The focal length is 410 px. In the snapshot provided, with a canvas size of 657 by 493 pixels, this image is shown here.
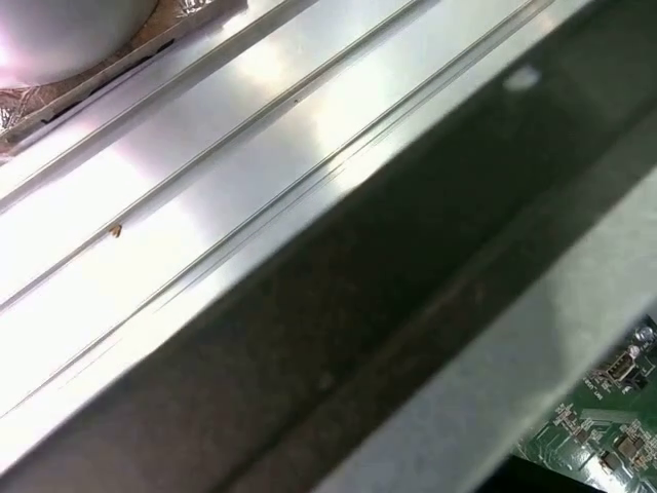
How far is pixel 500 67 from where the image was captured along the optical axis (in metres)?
0.22

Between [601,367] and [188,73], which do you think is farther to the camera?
[188,73]

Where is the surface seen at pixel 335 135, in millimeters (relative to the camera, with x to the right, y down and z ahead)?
(3, -60, 208)

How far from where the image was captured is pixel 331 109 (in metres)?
0.21

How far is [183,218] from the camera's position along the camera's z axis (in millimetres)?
197

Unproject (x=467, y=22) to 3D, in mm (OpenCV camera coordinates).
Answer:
(77, -126, 222)

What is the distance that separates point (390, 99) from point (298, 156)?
0.06m

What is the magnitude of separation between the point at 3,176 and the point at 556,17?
30.0 cm

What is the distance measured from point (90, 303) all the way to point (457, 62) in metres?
0.22

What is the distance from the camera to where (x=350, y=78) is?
213 millimetres

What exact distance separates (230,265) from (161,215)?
0.04 m

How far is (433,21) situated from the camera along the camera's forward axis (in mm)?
221

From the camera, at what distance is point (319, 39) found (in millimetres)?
215

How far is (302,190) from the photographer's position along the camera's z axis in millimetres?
204

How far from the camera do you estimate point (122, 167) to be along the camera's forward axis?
19.7 centimetres

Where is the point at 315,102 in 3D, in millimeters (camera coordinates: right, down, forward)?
(-7, -77, 210)

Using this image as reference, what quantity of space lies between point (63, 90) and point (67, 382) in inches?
5.36

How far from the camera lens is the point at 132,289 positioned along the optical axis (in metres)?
0.19

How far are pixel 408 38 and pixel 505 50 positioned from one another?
0.05 m
